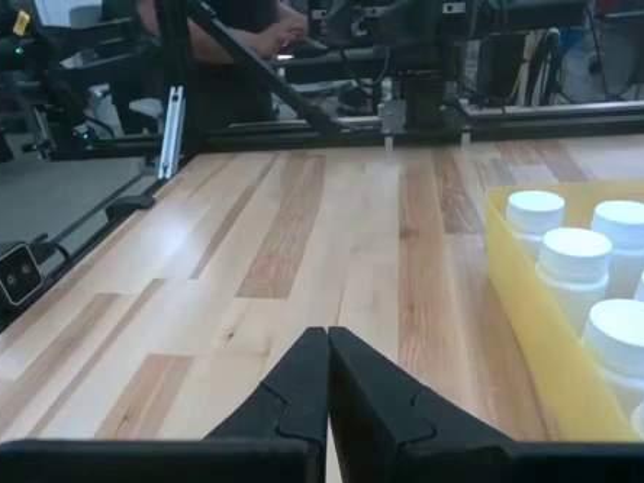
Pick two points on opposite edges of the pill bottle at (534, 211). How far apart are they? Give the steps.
Actual size ≈ 3.8 cm
Endpoints: (516, 237), (547, 193)
Size in the image = √((547 − 516)² + (237 − 193)²) = 54 px
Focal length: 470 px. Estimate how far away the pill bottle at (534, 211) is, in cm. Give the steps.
Depth = focal length × actual size / size in the image = 470 × 3.8 / 54 = 33.1 cm
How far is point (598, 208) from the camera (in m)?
0.306
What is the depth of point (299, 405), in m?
0.068
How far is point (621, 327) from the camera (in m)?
0.208
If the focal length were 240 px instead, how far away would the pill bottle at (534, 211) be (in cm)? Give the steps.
Depth = focal length × actual size / size in the image = 240 × 3.8 / 54 = 16.9 cm
